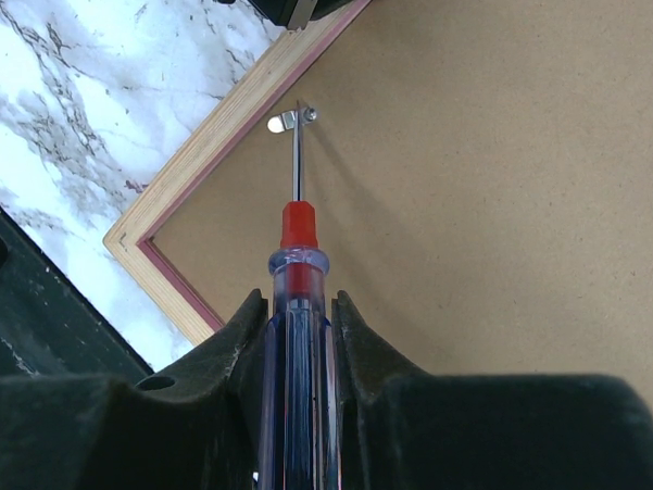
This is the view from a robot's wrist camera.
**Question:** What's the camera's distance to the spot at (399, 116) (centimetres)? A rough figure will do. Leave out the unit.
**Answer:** 19

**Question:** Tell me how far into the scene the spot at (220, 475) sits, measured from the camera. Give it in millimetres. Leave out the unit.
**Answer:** 62

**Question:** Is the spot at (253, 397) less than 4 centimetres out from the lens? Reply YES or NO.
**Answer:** NO

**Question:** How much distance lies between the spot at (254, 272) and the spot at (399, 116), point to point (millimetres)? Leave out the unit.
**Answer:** 102

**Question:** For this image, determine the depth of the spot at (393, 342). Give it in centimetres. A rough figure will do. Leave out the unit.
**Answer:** 21

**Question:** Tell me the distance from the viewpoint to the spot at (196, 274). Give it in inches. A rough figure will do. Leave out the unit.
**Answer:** 9

